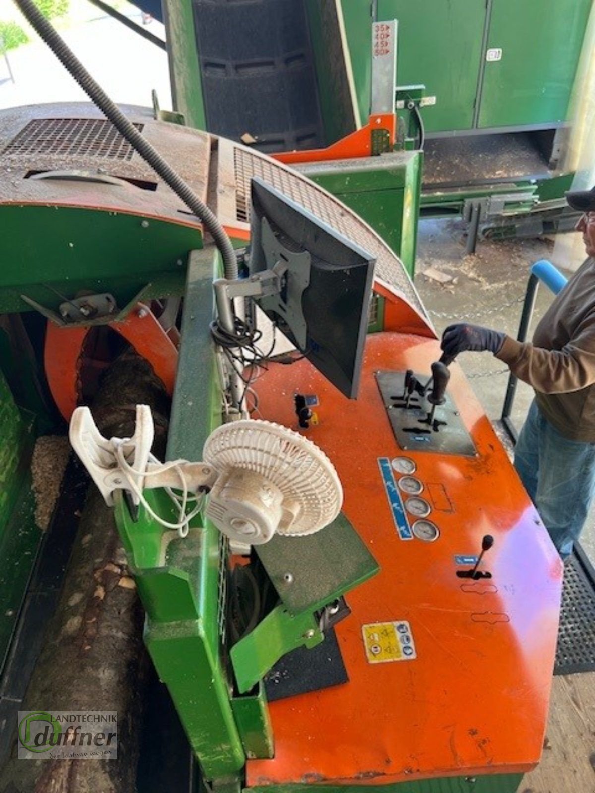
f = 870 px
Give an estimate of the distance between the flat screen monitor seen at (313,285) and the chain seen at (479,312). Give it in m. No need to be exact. 3.0 metres.
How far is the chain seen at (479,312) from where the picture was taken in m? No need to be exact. 4.5 metres.
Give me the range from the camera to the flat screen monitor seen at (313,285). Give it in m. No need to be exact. 1.7 metres.
